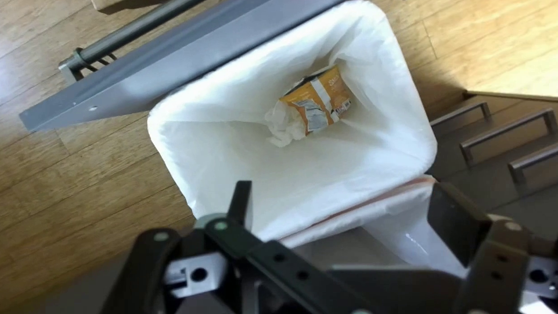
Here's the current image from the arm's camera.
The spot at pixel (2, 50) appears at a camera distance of 113cm.
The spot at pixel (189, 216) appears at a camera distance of 125cm.
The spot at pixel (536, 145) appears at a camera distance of 58cm.
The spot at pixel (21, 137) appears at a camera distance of 120cm.
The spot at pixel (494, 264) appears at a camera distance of 9cm.
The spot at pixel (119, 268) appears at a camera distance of 105cm.
